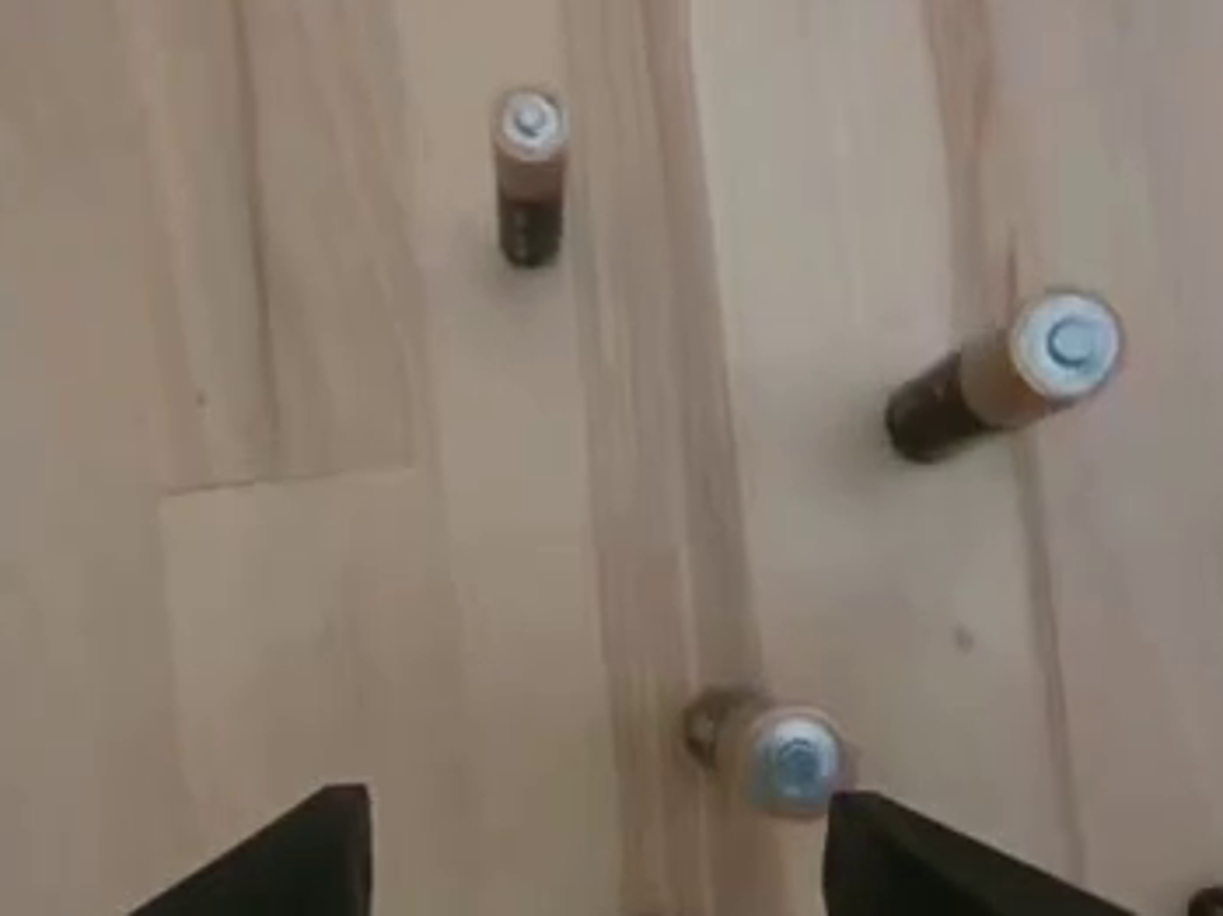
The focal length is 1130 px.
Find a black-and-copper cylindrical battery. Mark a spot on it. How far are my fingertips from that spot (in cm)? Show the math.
Where the fingertips would meet: pixel (613, 822), depth: about 10.9 cm
Black-and-copper cylindrical battery: pixel (1025, 372), depth: about 12.7 cm
Forward = object depth - fingertip depth = 12.7 - 10.9 = 1.8 cm
Right of the fingertips: about 4.9 cm
Down from the fingertips: about -4.8 cm
Distance = sqrt(forward^2 + right^2 + down^2) = sqrt(1.8^2 + 4.9^2 + (-4.8)^2) = 7.1 cm
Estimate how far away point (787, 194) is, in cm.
17.6
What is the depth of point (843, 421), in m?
0.175
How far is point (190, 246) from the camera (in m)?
0.178
